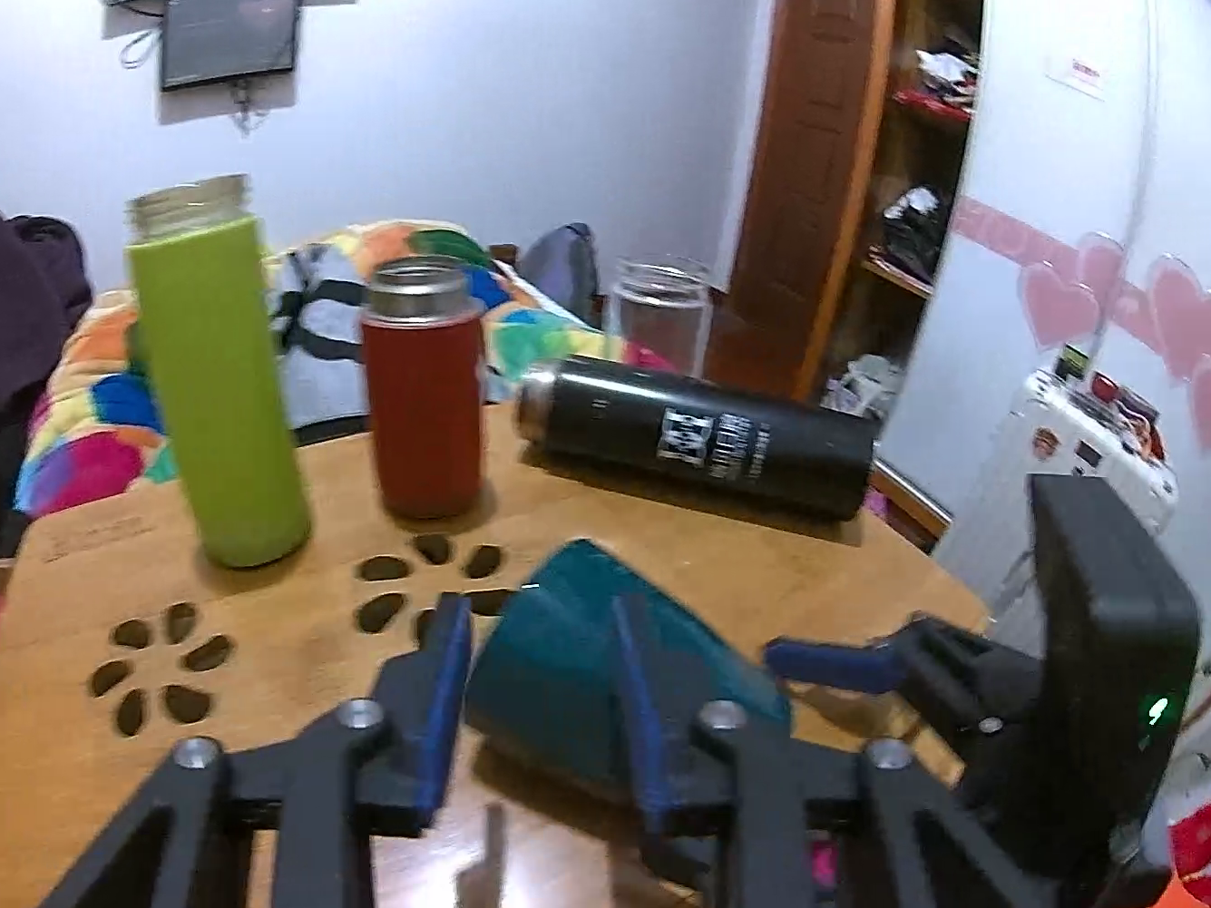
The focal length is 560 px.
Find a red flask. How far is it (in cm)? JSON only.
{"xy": [419, 322], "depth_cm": 23.3}
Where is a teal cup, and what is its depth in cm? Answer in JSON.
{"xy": [541, 690], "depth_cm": 13.8}
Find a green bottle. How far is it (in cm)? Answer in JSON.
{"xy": [192, 257], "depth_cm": 17.0}
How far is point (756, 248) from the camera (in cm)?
229.3
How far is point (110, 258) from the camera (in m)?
1.206
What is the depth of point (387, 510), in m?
0.297
